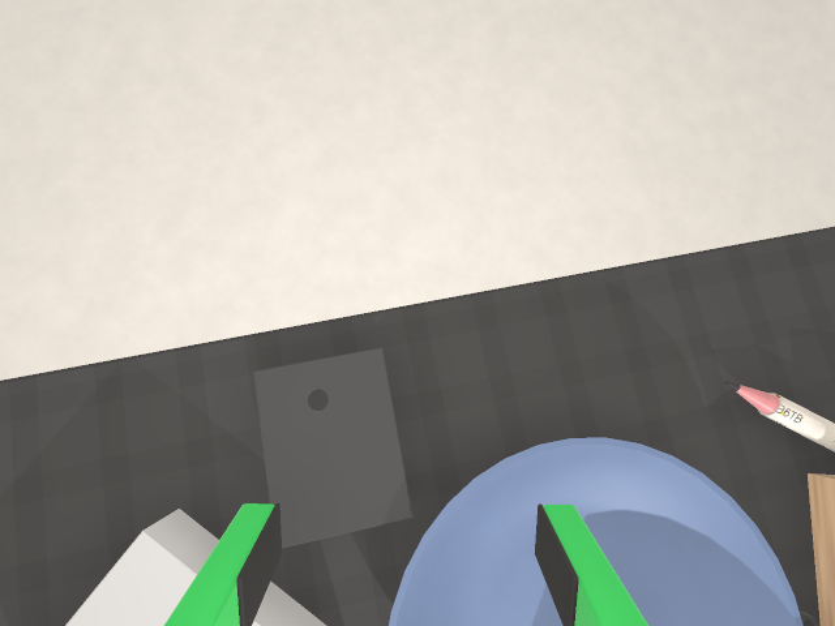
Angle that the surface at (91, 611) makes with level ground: 0°
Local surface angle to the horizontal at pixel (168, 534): 90°
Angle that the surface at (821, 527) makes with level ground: 90°
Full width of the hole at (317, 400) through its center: 1.0 centimetres
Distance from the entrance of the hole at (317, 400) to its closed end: 0.4 centimetres
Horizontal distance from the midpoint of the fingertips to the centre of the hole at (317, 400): 6.3 centimetres
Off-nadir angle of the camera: 11°
